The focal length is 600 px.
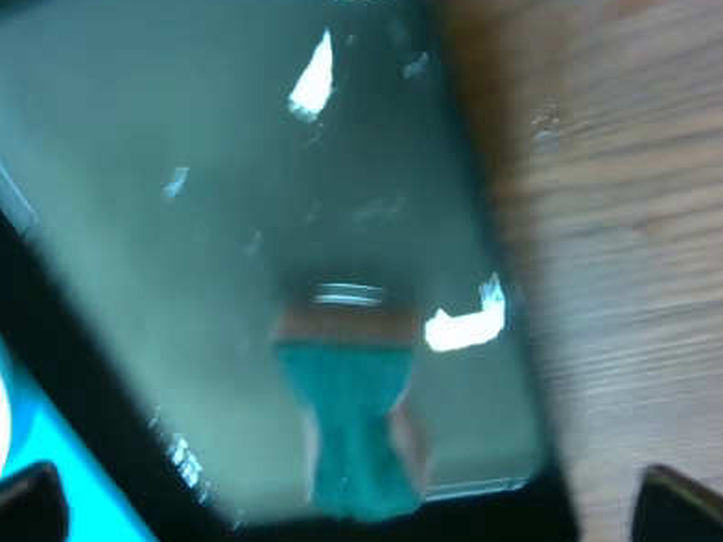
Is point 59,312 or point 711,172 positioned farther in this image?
point 59,312

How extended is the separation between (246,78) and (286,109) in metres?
0.017

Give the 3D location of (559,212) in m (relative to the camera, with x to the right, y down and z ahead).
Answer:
(0.070, -0.020, 0.212)

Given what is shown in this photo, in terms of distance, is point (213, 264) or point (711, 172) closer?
point (711, 172)

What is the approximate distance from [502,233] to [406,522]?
0.502ft

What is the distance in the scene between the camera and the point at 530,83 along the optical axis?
19.2cm

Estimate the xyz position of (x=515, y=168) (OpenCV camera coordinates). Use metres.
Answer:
(0.052, -0.035, 0.206)

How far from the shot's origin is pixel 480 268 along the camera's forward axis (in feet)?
0.734

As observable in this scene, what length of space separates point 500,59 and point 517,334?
106 mm

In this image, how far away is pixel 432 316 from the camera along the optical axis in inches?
9.30

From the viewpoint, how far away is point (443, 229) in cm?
21.8

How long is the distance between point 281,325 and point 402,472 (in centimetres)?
8.1

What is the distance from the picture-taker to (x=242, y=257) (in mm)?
232

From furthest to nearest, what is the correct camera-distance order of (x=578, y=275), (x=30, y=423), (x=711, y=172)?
(x=30, y=423) → (x=578, y=275) → (x=711, y=172)

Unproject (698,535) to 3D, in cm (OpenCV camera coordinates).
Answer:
(4.4, 3.5, 7.8)

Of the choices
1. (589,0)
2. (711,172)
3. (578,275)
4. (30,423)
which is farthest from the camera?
(30,423)

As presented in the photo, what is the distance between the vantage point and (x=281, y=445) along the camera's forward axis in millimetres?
282

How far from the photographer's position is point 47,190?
0.740ft

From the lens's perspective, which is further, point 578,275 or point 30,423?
point 30,423

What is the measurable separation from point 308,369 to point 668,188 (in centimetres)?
14.0

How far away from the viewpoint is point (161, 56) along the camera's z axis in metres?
0.197

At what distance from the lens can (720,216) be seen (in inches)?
8.13

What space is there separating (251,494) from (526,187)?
20.4cm
